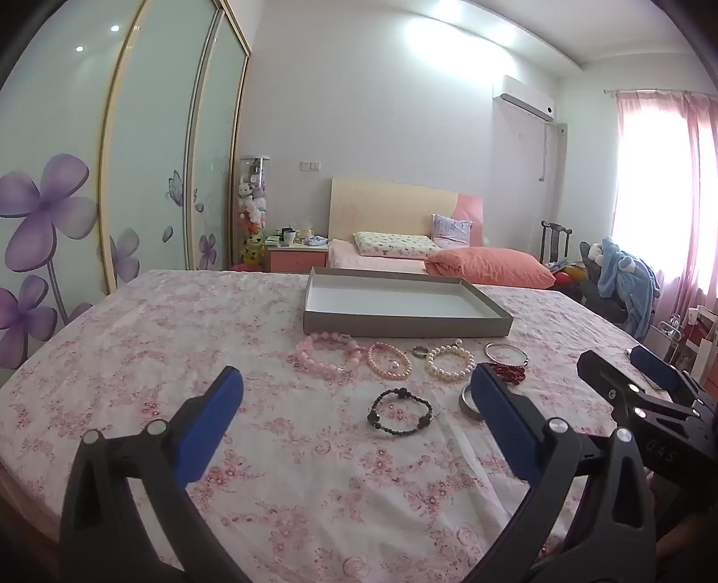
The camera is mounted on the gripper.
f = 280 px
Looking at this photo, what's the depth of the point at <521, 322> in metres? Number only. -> 0.47
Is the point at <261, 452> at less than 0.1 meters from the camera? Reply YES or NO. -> NO.
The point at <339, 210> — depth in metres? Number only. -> 2.28
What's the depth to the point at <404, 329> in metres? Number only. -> 0.37
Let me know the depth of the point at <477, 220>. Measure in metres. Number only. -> 2.47
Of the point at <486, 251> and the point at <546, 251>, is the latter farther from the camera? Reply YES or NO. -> YES.
